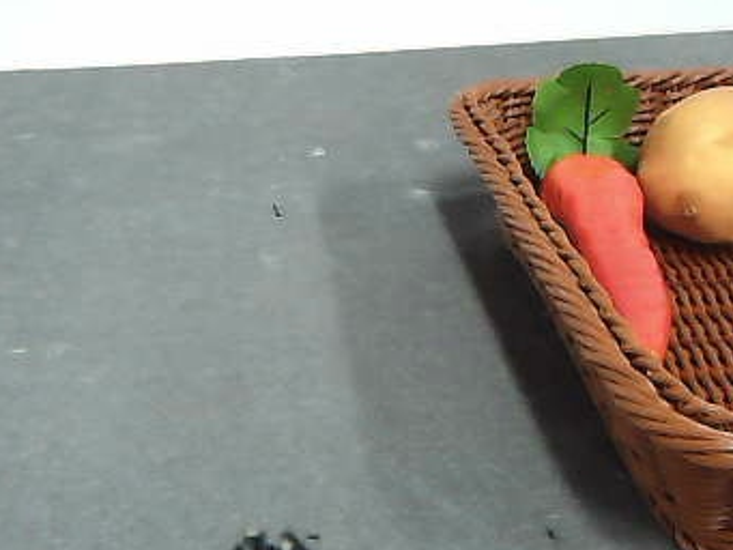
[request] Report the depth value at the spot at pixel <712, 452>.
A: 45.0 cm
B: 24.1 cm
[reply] B
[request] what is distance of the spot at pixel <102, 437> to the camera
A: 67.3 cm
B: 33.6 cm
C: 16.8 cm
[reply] B
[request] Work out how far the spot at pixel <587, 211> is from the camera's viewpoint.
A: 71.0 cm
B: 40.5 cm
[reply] B
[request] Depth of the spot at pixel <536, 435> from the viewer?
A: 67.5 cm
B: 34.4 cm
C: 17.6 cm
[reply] B
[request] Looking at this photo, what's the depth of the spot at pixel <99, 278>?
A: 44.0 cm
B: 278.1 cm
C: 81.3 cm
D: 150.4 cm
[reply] A
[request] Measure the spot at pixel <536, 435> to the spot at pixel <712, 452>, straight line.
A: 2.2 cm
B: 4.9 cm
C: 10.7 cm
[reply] C
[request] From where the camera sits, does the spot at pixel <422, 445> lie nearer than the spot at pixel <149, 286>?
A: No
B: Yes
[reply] B
